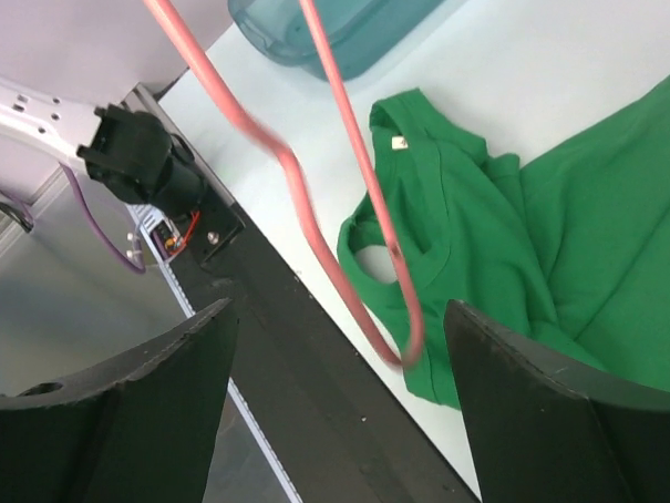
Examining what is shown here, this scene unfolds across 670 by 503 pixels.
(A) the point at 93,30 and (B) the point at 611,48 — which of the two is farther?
(A) the point at 93,30

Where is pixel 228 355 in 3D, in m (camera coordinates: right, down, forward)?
(-0.035, 0.034, 0.143)

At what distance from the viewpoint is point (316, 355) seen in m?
0.41

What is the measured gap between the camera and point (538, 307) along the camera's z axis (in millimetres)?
319

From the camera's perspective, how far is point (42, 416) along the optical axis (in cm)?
5.5

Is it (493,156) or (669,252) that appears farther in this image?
(493,156)

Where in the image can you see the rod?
[397, 255]

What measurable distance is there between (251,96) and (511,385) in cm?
58.7

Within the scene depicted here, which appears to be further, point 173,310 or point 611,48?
point 173,310

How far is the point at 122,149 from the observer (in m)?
0.44

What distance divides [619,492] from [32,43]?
81.7 centimetres

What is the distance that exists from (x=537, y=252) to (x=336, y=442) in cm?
23.6

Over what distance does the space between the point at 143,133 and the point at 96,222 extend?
261mm

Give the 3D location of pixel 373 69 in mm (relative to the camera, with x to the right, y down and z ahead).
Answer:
(47, -219, 521)

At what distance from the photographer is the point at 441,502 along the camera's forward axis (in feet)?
1.07

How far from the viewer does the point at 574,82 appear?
15.90 inches

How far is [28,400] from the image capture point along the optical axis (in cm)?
6.7

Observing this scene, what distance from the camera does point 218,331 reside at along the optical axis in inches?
5.08
